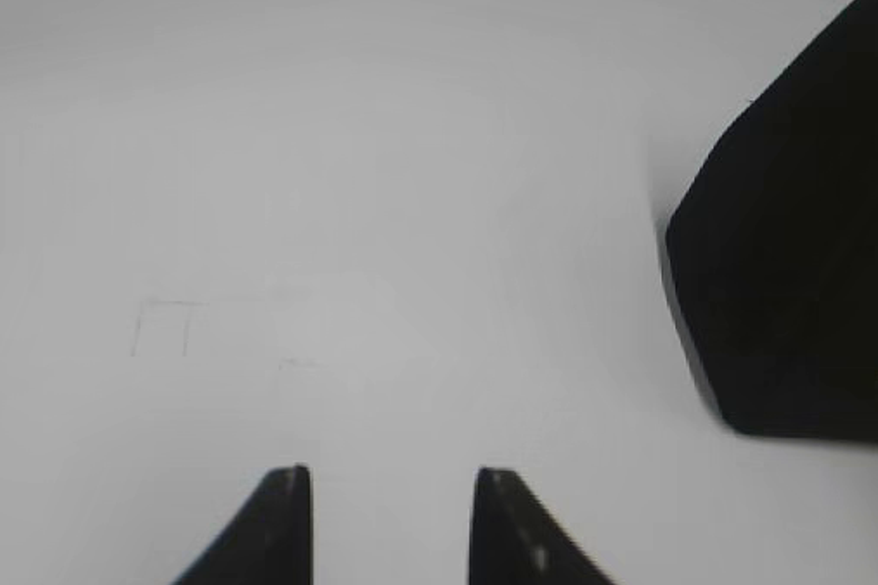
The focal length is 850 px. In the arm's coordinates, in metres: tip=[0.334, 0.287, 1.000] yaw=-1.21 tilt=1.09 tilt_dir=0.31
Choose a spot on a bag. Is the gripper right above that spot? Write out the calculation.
Bag: at (809, 244)
Spot straight below the gripper: below the image
Gap right in the image ≈ 0.202 m
Gap up in the image ≈ 0.222 m
Image right, in the arm's axes = (cos(yaw), sin(yaw)) = (cos(-1.21), sin(-1.21)) = (0.353, -0.936)
Image up, in the arm's axes = (-sin(yaw), cos(yaw)) = (0.936, 0.353)
Move = gap right × image right + gap up × image up = 0.202 × (0.353, -0.936) + 0.222 × (0.936, 0.353) = (0.279, -0.111) m
New position = tip + move = (0.334, 0.287) + (0.279, -0.111) = (0.613, 0.176) m
Distance to move = √(0.279² + (-0.111)²) = 0.300 m
Lined up (within 0.02 m)? 0.300 ≥ 0.02, so no
